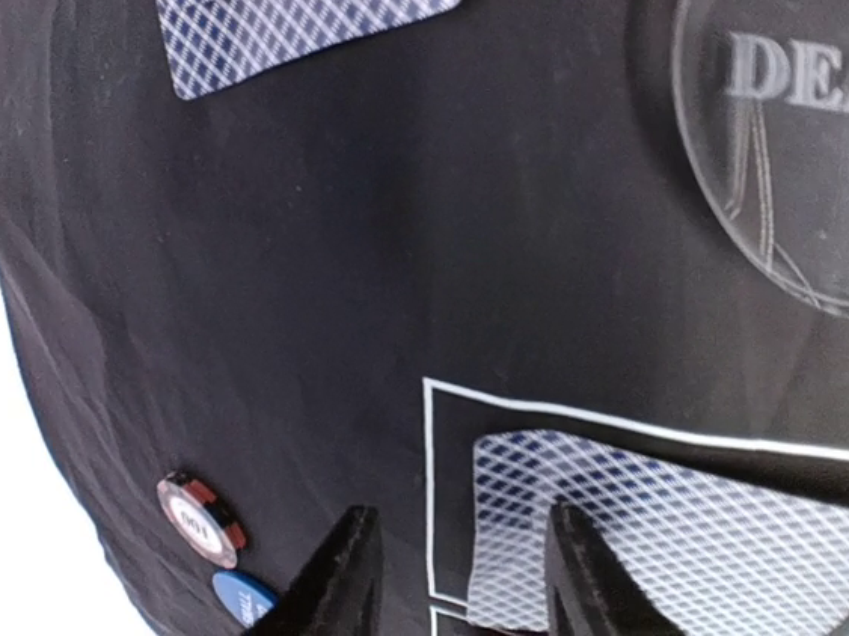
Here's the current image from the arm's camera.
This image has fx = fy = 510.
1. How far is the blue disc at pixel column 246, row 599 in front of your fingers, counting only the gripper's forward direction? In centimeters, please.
2.7 cm ahead.
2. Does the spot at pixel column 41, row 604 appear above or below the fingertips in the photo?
The spot at pixel column 41, row 604 appears below the fingertips in the photo.
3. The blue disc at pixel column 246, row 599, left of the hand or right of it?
Looks like left.
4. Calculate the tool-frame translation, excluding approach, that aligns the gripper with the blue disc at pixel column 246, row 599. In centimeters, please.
Go 8.5 cm left and 10.0 cm down.
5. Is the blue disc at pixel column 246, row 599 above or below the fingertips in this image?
In the image, the blue disc at pixel column 246, row 599 is below the fingertips.
